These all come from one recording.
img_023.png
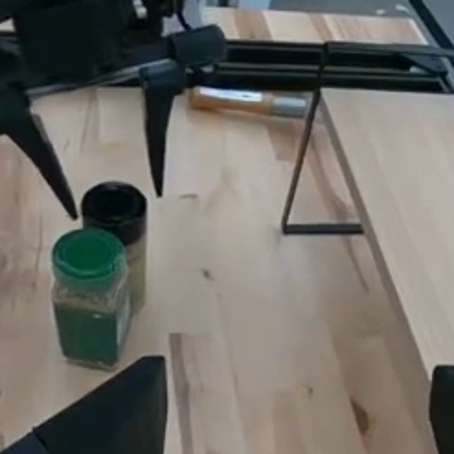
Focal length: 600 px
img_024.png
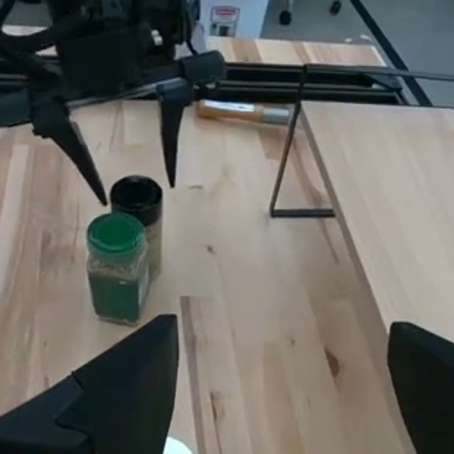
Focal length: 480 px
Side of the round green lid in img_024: left.
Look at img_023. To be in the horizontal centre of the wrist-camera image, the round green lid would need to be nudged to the right.
